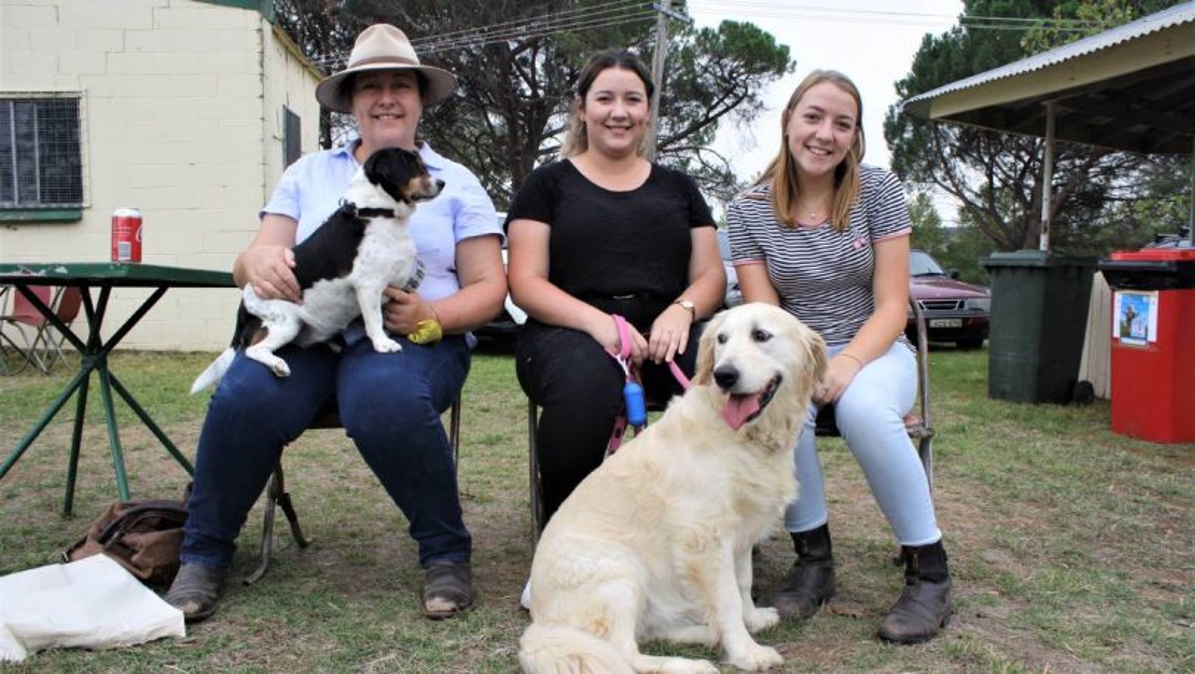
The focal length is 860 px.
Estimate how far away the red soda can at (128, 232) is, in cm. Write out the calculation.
Endpoints: (126, 207), (126, 262)
True span ≈ 21.4 cm
Span in pixels = 262 - 207 = 55 px
Depth = focal length · true span / span in pixels = 860 · 21.4 / 55 = 334.6 cm
